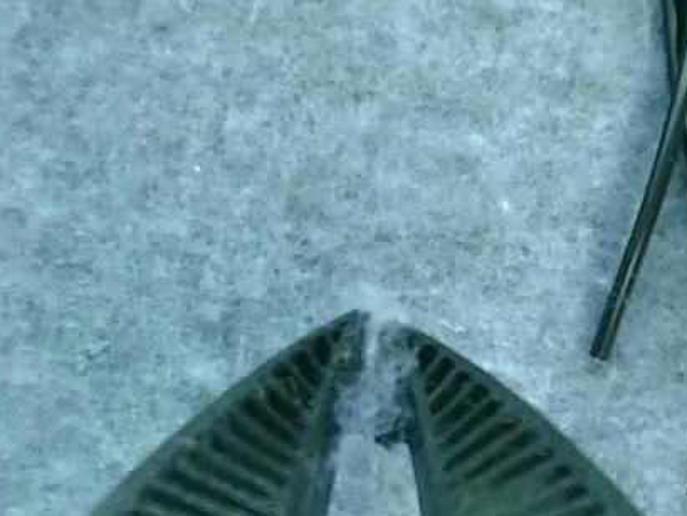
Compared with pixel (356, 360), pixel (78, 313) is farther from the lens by 1.3 inches.
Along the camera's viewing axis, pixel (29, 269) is 6.1 inches out.
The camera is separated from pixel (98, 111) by 6.2 inches.
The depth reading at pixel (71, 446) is 6.0 inches.
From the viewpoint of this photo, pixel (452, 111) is 5.9 inches away.
